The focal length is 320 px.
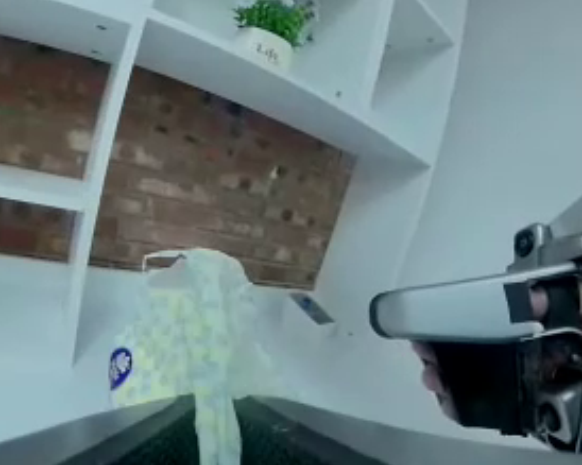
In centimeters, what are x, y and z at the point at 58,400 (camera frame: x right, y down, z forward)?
(-29.3, 22.2, 31.2)

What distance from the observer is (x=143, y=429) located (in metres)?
0.07

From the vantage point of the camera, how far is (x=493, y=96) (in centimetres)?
99.8

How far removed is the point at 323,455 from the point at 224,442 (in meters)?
0.04

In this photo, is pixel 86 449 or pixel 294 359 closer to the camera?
pixel 86 449

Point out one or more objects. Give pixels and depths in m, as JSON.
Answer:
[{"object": "pack", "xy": [187, 325], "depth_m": 0.113}]

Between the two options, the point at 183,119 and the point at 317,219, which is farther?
the point at 317,219

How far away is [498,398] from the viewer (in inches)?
5.87

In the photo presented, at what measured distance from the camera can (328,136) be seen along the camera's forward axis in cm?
81.9

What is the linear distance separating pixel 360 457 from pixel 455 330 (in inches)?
3.80

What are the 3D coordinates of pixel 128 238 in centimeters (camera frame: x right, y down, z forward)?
(-38.3, 1.3, 69.1)

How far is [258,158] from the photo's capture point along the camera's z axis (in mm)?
859

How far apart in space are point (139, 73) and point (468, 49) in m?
1.13

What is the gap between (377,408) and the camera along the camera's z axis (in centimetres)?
61.4

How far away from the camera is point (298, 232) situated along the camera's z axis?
102.4 centimetres

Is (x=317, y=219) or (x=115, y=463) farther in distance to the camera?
(x=317, y=219)

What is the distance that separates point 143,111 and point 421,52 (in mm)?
738

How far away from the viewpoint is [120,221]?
66.9 cm
